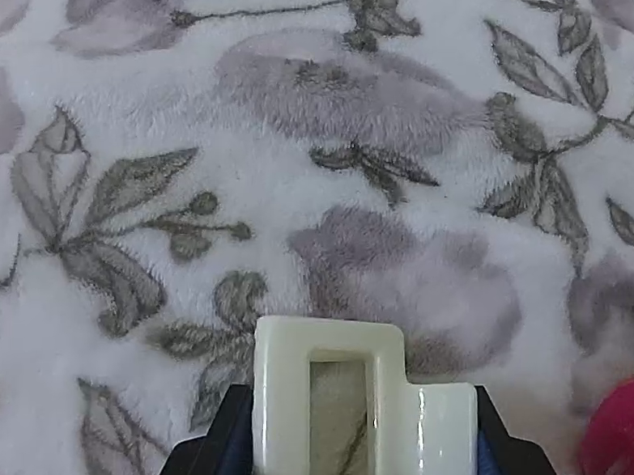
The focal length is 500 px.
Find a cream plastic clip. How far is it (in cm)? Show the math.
Pixel: (419, 425)
Edge pixels: (253, 434), (476, 434)
Size in the image = 476 − 253 = 223 px
True size ≈ 4.6 cm
Depth = focal length × true size ÷ size in the image = 500 × 4.6 ÷ 223 = 10.3 cm
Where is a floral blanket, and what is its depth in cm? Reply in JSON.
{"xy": [167, 45], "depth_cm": 14.3}
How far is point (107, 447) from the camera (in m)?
0.113
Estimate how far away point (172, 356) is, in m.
0.122
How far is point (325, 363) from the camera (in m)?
0.109
